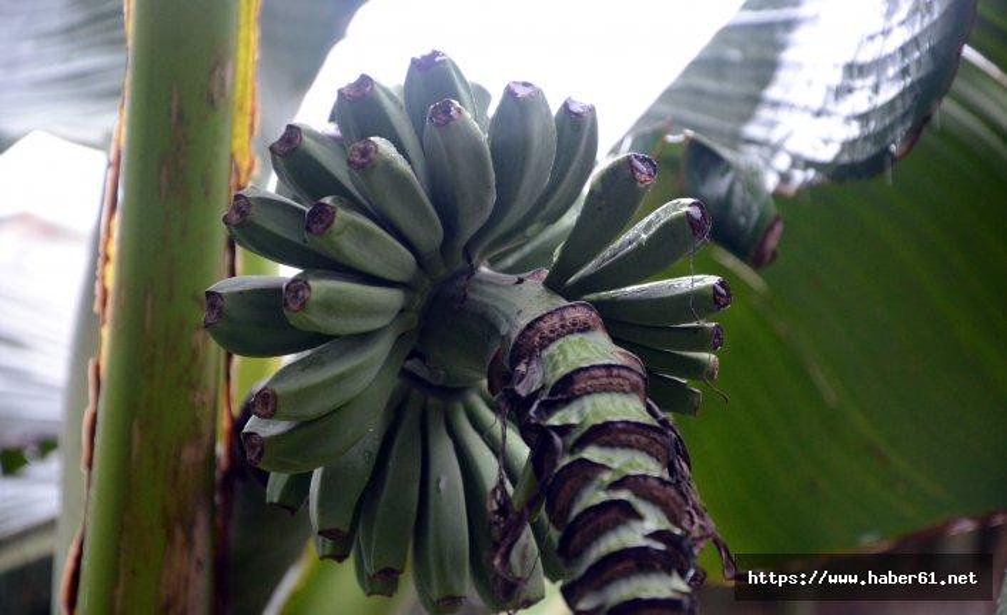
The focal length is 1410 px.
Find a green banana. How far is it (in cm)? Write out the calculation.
Location: (392, 500)
Endpoints: (377, 587), (414, 390)
Size in pixels = sqrt((414 - 377)^2 + (587 - 390)^2) = 200 px
Physical size: about 11.5 cm
Distance = focal length * physical size / size in pixels = 1410 * 11.5 / 200 = 81.1 cm
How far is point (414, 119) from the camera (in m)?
0.803
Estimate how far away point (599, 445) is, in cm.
62.2
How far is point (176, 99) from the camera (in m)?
0.933
